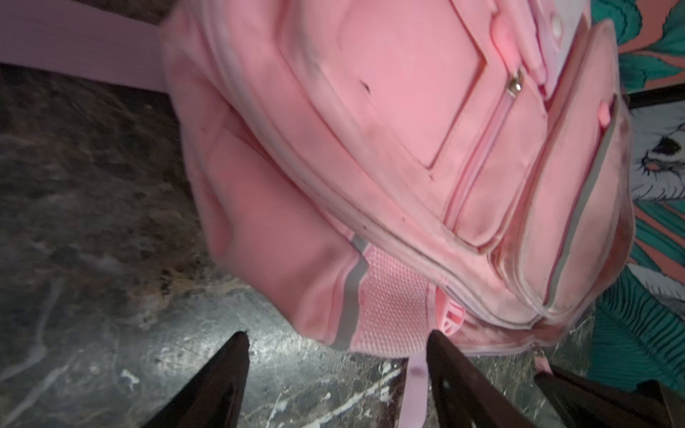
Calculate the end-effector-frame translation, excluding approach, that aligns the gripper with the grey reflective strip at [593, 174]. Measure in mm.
225 right / 18 up
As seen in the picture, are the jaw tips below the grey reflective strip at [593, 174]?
yes
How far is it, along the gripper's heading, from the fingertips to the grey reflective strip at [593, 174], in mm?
131
